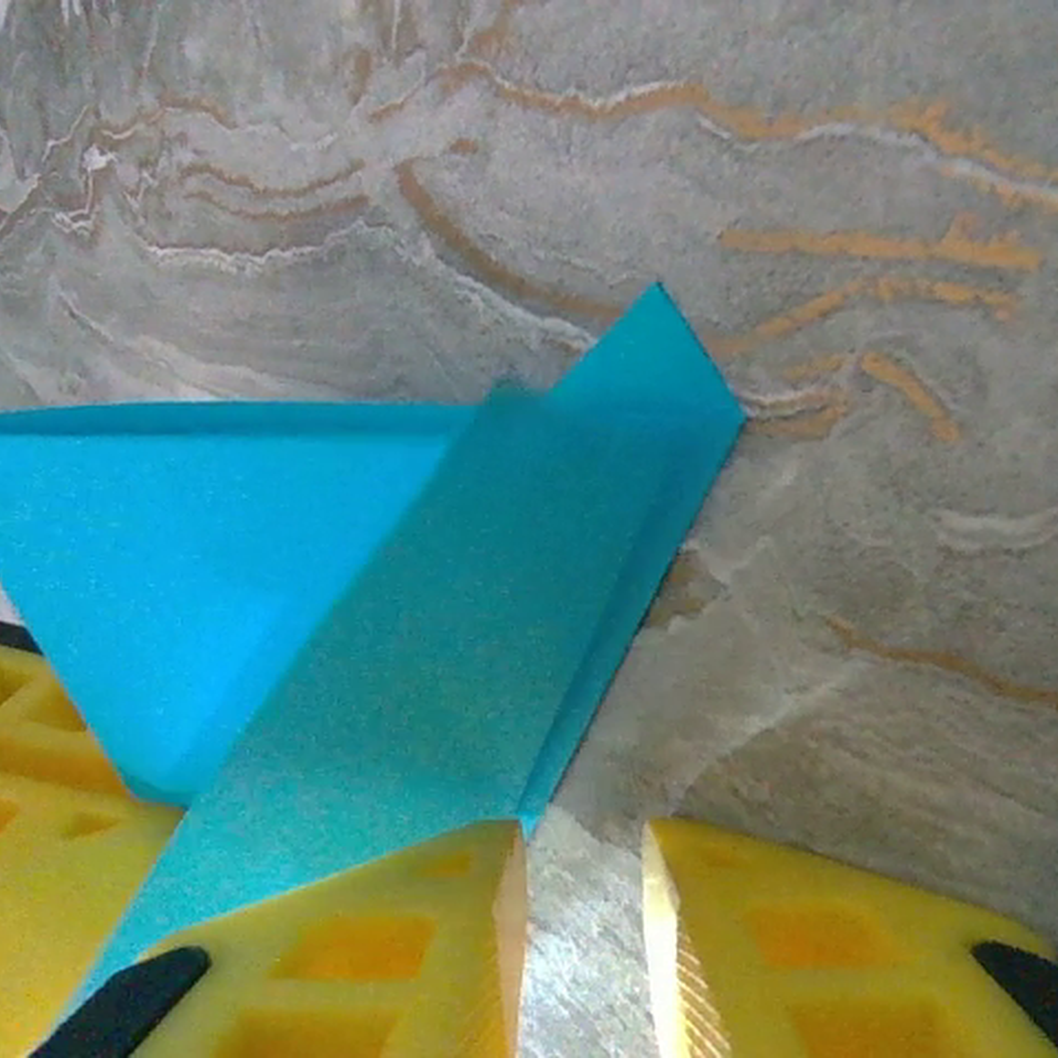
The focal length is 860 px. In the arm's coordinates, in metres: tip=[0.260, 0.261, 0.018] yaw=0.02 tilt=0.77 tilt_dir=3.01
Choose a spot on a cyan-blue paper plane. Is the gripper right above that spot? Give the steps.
Cyan-blue paper plane: pixel (355, 684)
Where the gripper would land: (621, 834)
Error right in the picture: about -0.019 m
Error up in the picture: about 0.020 m
Picture right, in the arm's axes = (cos(yaw), sin(yaw)) = (cos(0.02), sin(0.02)) = (1.000, 0.020)
Picture up, in the arm's axes = (-sin(yaw), cos(yaw)) = (-0.020, 1.000)
Move = error right * picture right + error up * picture up = -0.019 * (1.000, 0.020) + 0.020 * (-0.020, 1.000) = (-0.019, 0.020) m
New position = tip + move = (0.260, 0.261) + (-0.019, 0.020) = (0.241, 0.281) m
Length of the move = sqrt((-0.019)^2 + 0.020^2) = 0.028 m
Lined up (within 0.02 m)? 0.028 >= 0.02, so no
